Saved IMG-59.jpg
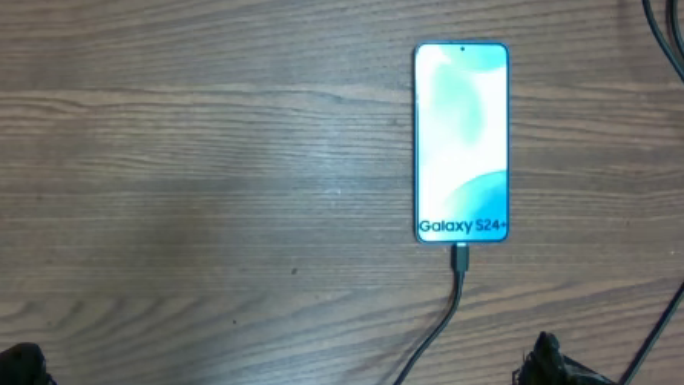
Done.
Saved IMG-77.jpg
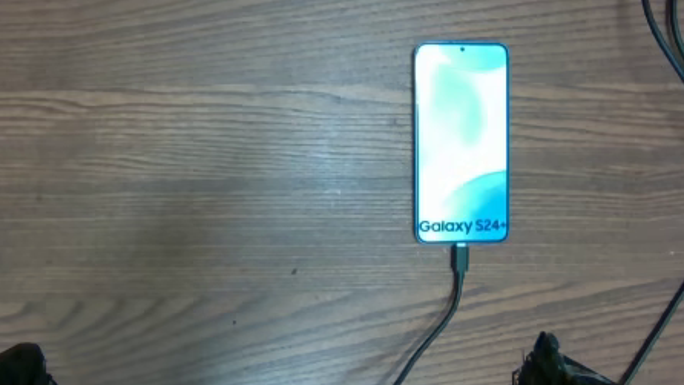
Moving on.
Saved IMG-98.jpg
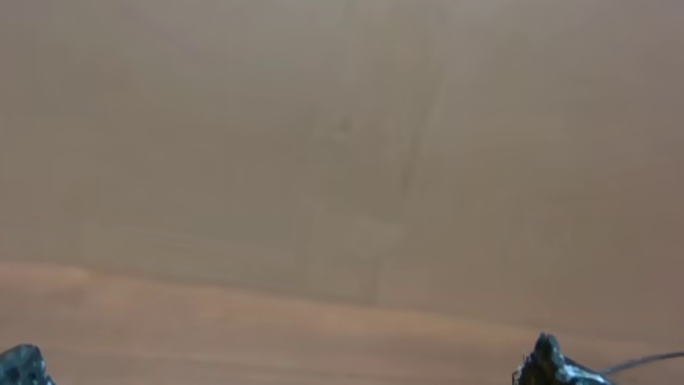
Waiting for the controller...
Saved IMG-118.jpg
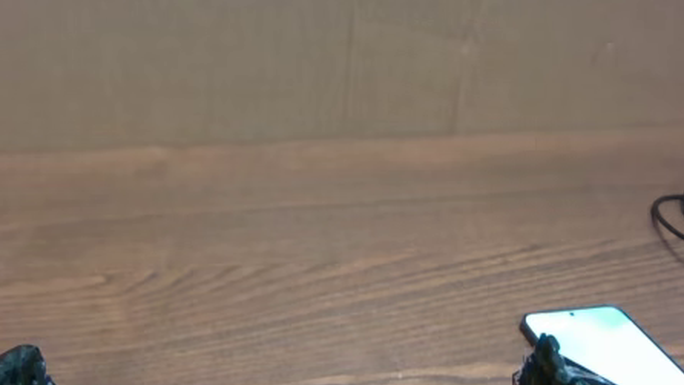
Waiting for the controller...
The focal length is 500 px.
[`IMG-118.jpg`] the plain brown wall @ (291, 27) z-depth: 22 inches.
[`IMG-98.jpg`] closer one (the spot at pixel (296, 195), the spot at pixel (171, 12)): The spot at pixel (171, 12).
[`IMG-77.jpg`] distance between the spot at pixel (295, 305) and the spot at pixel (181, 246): 4 inches.
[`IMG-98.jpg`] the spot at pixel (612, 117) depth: 28 inches.
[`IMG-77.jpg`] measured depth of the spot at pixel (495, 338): 17 inches.
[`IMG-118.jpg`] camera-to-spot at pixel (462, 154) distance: 24 inches.
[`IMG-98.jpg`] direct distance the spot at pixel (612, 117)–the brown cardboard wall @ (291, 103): 18 inches.
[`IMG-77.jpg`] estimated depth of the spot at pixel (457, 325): 16 inches.
